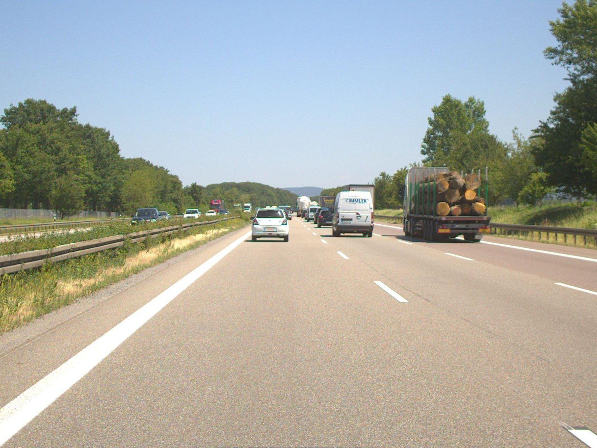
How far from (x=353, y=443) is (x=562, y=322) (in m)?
9.82

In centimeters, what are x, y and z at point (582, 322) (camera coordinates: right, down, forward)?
(394, 135, 1777)

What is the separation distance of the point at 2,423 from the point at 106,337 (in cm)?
596

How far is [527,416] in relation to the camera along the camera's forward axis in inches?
375

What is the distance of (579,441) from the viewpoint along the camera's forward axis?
8.45 metres

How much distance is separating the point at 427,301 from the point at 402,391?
10.8 metres

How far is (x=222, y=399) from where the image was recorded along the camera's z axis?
10.3 metres

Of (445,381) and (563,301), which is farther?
(563,301)

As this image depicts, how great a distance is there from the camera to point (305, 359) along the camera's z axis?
12914 millimetres

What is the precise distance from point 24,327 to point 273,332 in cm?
323

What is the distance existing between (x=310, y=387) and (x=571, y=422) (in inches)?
98.9

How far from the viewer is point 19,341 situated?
49.2ft

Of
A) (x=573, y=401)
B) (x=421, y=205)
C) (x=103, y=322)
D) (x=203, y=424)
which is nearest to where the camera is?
(x=203, y=424)

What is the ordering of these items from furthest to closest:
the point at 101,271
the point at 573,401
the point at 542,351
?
the point at 101,271
the point at 542,351
the point at 573,401

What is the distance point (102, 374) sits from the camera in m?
11.7

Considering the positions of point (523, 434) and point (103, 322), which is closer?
point (523, 434)

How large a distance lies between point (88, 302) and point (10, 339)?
5791mm

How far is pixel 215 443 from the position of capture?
27.0 feet

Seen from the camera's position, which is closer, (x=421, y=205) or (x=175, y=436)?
(x=175, y=436)

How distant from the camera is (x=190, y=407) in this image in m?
9.82

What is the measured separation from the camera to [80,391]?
10609 mm

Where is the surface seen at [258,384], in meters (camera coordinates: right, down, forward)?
(-0.35, 1.38, 11.09)

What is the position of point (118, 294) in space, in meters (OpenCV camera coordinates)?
(-3.23, 1.25, 23.00)
